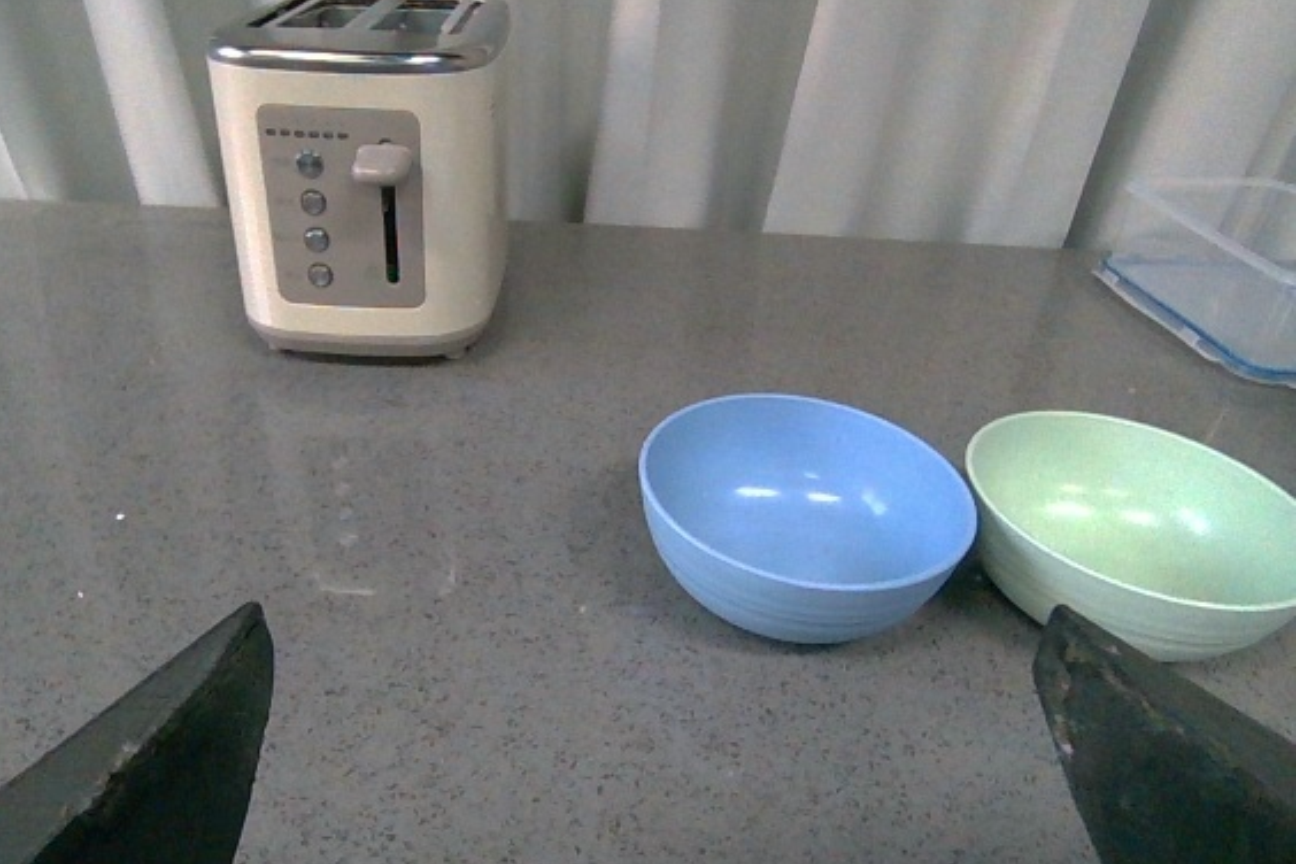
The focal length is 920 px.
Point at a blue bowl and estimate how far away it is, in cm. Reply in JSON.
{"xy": [807, 513], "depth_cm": 41.4}
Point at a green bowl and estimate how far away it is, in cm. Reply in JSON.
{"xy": [1134, 529], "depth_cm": 41.2}
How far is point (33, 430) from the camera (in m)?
0.480
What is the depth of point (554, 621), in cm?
36.8
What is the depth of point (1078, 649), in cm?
9.4
